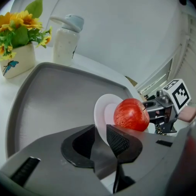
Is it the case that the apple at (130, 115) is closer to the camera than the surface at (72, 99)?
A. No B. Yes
B
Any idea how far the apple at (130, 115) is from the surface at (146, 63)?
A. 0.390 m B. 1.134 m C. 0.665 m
B
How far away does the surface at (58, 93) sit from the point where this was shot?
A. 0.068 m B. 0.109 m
B
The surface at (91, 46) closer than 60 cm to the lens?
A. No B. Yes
B
